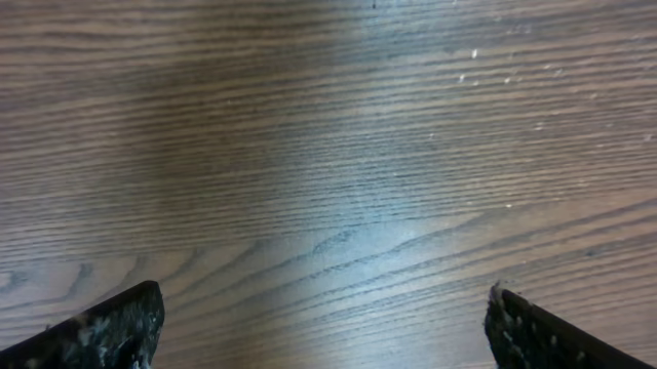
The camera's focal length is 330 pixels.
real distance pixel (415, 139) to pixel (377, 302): 10 cm
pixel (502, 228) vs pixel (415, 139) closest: Pixel (415, 139)
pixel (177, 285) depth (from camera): 19 cm
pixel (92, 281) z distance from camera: 18 cm
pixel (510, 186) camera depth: 17 cm
